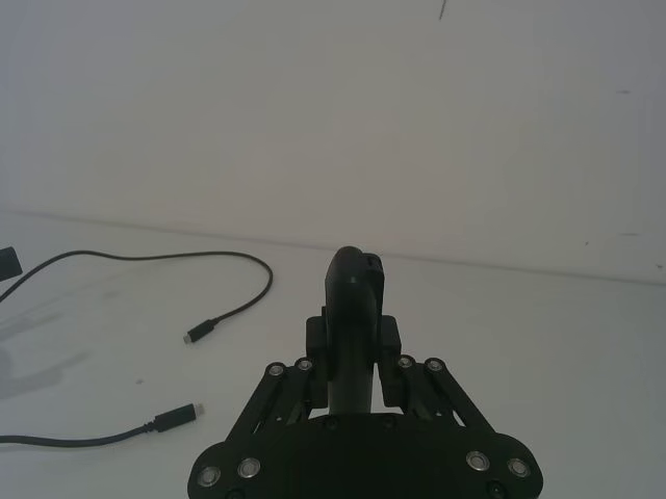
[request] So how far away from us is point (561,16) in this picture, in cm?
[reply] 45 cm.
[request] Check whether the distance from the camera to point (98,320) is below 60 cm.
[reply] Yes.
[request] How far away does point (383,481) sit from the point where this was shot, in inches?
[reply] 4 in.
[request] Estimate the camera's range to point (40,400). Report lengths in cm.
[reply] 36 cm.
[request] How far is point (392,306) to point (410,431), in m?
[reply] 0.39 m.
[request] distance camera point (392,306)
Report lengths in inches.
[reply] 20 in.
